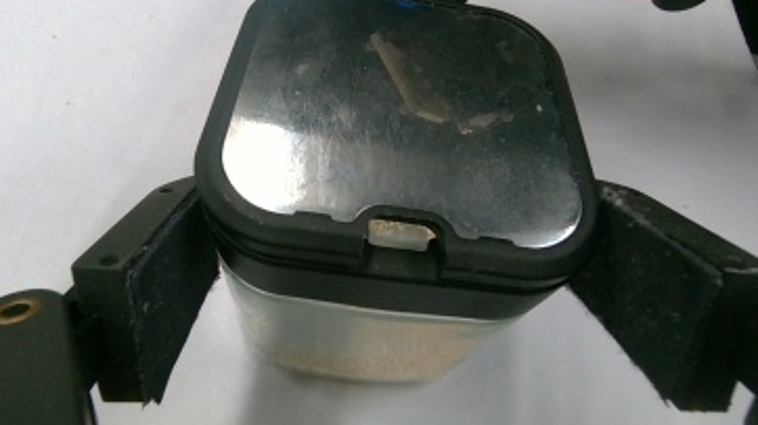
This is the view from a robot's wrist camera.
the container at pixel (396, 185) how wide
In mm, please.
66 mm
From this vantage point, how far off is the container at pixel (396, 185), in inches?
3.0 in
